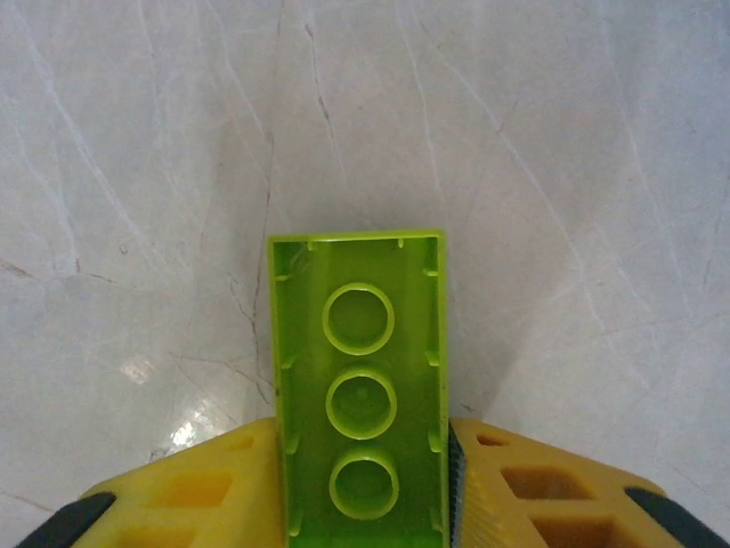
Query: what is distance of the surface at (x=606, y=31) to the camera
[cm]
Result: 8.7 centimeters
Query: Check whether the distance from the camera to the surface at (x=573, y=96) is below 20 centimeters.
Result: yes
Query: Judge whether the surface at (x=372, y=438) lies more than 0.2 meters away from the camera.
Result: no
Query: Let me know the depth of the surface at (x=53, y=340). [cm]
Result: 9.7 centimeters
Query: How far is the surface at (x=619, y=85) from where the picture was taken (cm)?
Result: 8.7 centimeters
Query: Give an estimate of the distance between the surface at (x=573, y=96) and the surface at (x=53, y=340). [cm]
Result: 12.0 centimeters
